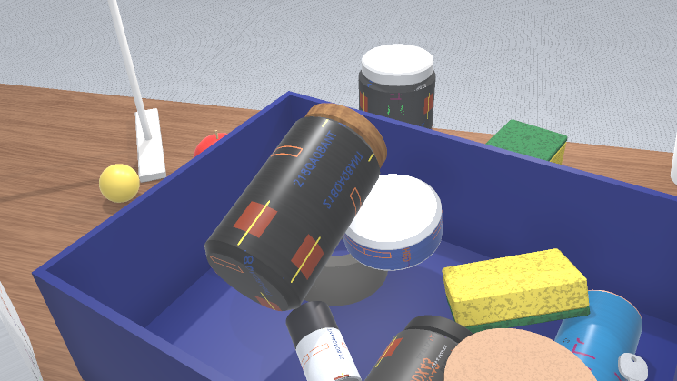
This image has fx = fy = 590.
distance from the jar at (411, 371) to the can at (396, 224): 13.0 cm
range to the battery at (323, 353): 38.3 cm
pixel (16, 331) z-depth: 43.7 cm
dist the battery at (323, 353) to pixel (259, 320): 14.0 cm
distance pixel (402, 193) to pixel (623, 211): 17.2 cm
camera-to-can at (396, 224) distance: 47.3 cm
the jar at (411, 371) compared to pixel (501, 109), nearer: the jar at (411, 371)
pixel (481, 251) camera distance: 56.5 cm
